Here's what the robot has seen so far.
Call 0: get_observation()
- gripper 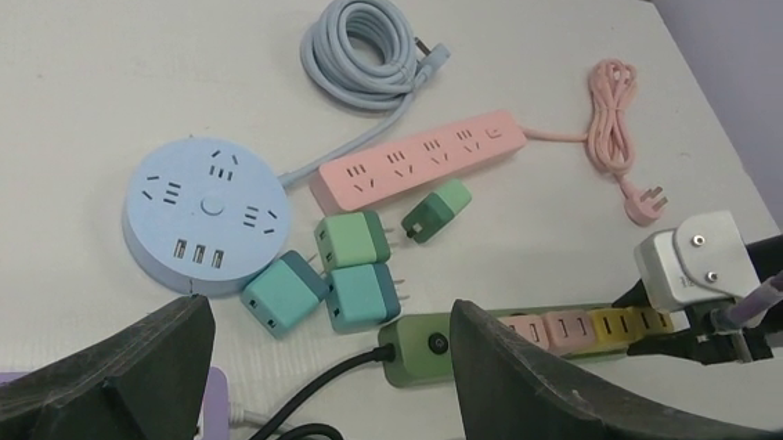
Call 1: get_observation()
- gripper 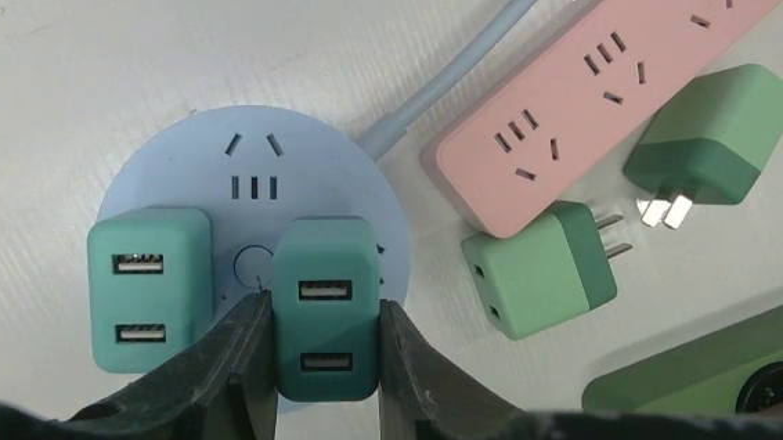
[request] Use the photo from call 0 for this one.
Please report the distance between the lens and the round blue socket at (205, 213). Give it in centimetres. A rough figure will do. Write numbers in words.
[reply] Thirty-five centimetres.
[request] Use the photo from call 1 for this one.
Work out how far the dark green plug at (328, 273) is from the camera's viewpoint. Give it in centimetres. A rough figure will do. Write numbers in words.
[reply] Thirteen centimetres.
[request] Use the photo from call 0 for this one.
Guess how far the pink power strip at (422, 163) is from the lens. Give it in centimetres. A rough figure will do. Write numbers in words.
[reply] Forty-five centimetres.
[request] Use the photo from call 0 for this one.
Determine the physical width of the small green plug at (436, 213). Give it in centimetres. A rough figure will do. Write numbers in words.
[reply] Three centimetres.
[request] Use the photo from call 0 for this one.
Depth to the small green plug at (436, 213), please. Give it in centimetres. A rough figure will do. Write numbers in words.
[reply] Forty-two centimetres.
